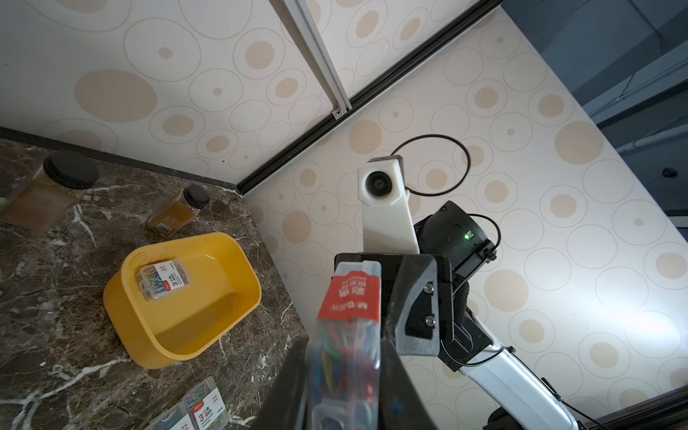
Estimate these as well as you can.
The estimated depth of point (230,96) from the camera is 21 in.
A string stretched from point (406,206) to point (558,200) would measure 26 in.
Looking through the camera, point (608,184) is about 24 in away.
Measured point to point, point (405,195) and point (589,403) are 32 in apart.
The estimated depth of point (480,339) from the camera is 12 in.
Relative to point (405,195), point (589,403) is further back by 15 in.
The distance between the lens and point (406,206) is 8 in.
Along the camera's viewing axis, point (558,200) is 25 in out.
